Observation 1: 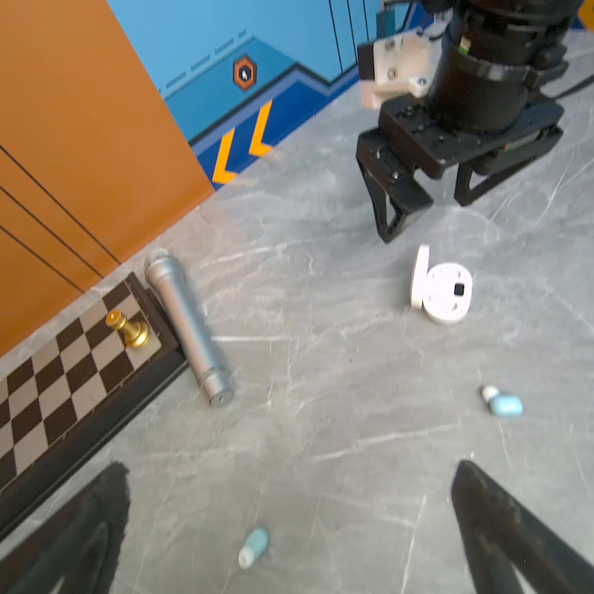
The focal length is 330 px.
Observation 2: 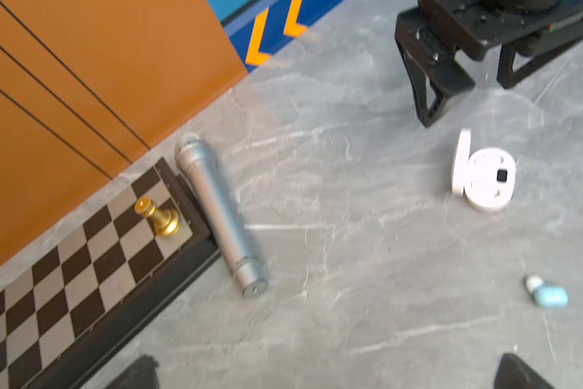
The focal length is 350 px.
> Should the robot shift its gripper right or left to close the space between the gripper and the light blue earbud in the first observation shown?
Right.
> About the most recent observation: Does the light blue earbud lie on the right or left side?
Right.
